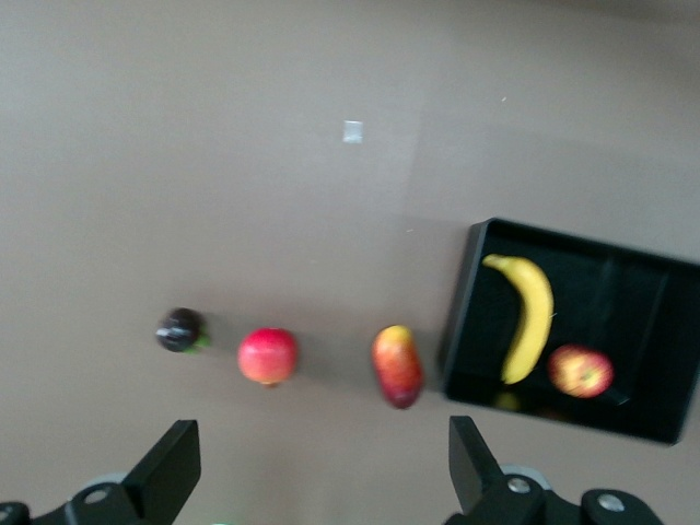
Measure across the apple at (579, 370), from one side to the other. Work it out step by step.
True size ≈ 7.0 cm
Edge pixels: (571, 395), (588, 348)
Apparent size = √((588 − 571)² + (395 − 348)²) = 50 px
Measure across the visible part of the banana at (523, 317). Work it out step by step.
True size ≈ 16.3 cm
Edge pixels: (514, 257), (532, 368)
Apparent size = √((532 − 514)² + (368 − 257)²) = 112 px
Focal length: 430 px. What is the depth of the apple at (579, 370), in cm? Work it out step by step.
Depth = focal length × true size ÷ apparent size = 430 × 7.0 ÷ 50 = 60.2 cm
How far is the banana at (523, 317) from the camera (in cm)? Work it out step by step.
Depth = focal length × true size ÷ apparent size = 430 × 16.3 ÷ 112 = 62.6 cm
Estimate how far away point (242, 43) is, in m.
0.579
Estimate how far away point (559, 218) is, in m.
0.611
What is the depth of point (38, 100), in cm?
59.2
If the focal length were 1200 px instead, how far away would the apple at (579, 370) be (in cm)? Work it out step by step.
Depth = focal length × true size ÷ apparent size = 1200 × 7.0 ÷ 50 = 168.0 cm
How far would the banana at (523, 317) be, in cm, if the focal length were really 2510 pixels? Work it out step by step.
Depth = focal length × true size ÷ apparent size = 2510 × 16.3 ÷ 112 = 365.3 cm
